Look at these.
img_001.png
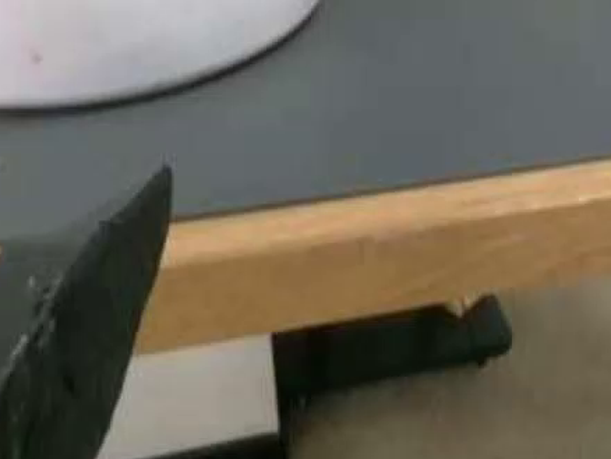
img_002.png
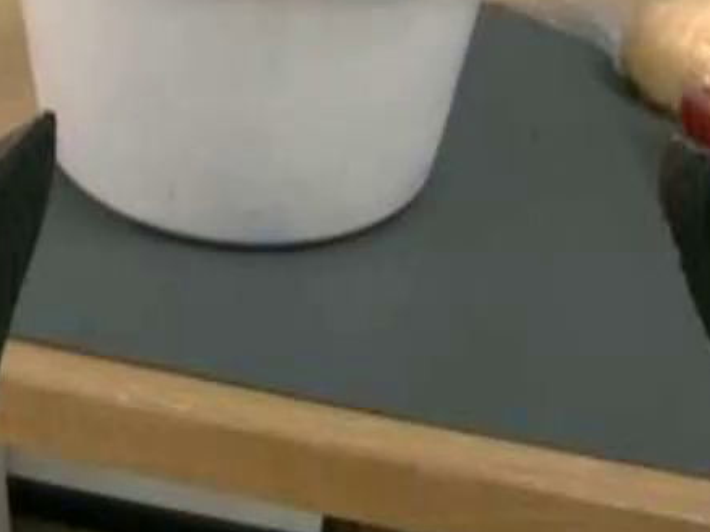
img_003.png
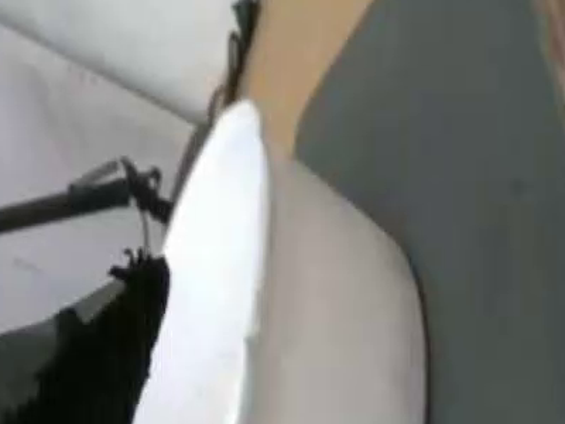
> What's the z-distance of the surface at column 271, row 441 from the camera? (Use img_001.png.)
1154 mm
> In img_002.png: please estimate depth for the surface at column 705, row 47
452 mm
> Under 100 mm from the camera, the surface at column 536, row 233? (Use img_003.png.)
no
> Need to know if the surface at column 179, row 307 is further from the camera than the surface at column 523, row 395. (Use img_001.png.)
no
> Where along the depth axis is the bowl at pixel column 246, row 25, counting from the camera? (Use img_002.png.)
258 mm
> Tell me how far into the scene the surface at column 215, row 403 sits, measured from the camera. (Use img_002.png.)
261 mm
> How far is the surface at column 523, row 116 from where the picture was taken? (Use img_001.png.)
226 mm
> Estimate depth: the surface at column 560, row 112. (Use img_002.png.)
451 mm
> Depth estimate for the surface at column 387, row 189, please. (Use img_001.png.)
205 mm
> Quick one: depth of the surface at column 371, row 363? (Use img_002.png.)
280 mm
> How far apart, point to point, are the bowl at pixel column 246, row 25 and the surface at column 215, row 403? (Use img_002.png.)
95 mm
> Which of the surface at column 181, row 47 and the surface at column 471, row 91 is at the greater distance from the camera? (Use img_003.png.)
the surface at column 181, row 47
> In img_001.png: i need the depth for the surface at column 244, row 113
238 mm
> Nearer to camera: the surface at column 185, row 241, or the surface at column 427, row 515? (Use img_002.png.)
the surface at column 427, row 515
